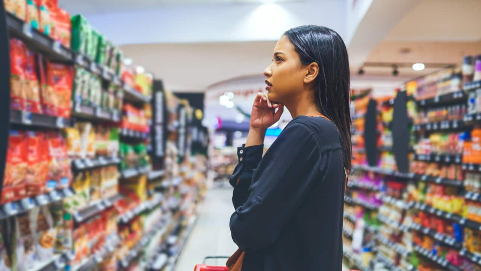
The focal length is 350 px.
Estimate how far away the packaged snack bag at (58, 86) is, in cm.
205.9
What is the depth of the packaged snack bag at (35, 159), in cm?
181.8
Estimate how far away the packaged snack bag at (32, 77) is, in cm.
178.1
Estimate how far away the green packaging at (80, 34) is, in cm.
221.9
